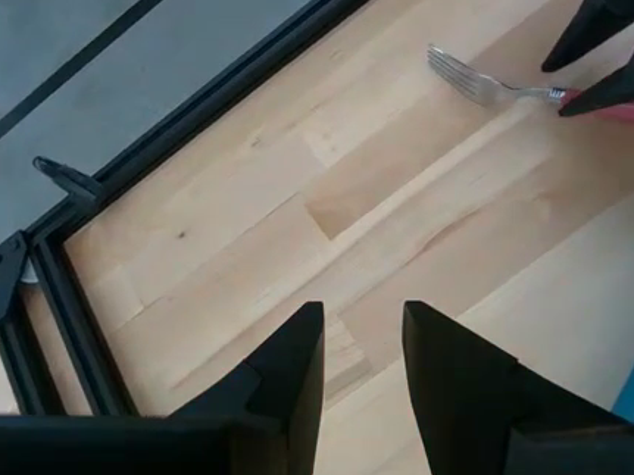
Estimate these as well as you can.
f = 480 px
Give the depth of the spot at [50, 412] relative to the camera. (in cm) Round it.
That's 35 centimetres.
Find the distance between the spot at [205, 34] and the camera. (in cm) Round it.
Somewhere near 151 centimetres.
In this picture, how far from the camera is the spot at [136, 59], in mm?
That's 1568 millimetres.
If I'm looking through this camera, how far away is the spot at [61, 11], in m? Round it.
About 1.74 metres from the camera.
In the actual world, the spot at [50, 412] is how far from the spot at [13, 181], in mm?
roughly 1511 millimetres
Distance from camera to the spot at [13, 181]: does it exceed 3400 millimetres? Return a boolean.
False
